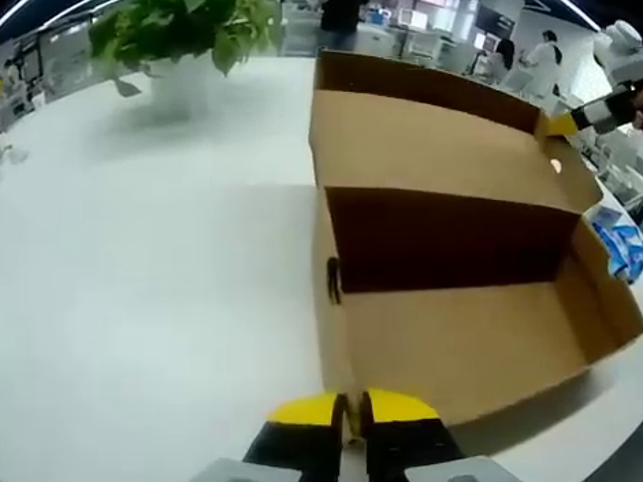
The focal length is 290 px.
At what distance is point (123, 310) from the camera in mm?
207

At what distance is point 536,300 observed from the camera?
0.225 m

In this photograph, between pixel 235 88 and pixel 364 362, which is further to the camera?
pixel 235 88

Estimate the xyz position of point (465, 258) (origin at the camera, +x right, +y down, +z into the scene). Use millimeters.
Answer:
(129, 14, 237)

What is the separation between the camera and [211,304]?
222 mm

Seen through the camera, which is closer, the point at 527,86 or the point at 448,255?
the point at 448,255

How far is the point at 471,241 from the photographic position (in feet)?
0.759

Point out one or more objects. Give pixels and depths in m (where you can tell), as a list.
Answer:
- white table (111, 280): 0.226 m
- potted plant (186, 13)
- blue-and-white soft packet (620, 241)
- hinged lid (439, 149): 0.227 m
- brown cardboard shoe box (453, 334): 0.199 m

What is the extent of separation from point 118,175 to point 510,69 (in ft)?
11.333

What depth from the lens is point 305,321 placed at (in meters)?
0.220

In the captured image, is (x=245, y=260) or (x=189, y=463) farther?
(x=245, y=260)

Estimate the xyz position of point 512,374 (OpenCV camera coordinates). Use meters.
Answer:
(0.152, 0.106, 0.177)

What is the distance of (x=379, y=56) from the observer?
0.819 ft

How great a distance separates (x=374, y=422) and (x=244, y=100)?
60.0cm

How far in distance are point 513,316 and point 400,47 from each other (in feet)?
12.502

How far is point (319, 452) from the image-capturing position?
6.6 centimetres

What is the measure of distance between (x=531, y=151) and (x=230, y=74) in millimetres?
751

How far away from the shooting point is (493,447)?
0.148 meters
